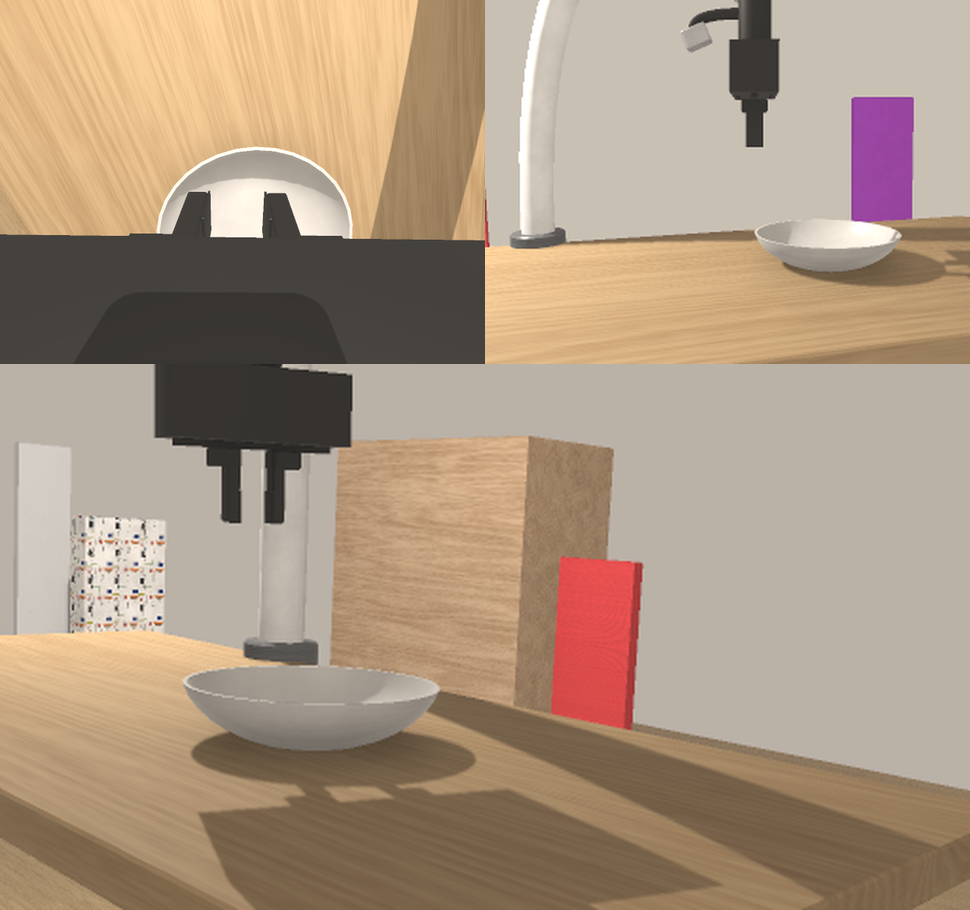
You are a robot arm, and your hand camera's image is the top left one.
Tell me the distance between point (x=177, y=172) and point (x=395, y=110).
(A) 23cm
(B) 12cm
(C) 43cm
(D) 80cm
A
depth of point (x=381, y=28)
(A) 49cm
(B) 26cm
B
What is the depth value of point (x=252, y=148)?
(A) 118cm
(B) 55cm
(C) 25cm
C
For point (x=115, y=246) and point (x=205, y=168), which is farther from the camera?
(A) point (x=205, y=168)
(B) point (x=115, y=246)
A
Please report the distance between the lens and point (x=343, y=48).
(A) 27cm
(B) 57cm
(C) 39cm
A
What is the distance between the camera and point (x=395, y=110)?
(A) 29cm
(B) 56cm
A
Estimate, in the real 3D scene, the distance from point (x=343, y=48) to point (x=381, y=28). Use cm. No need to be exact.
4cm.
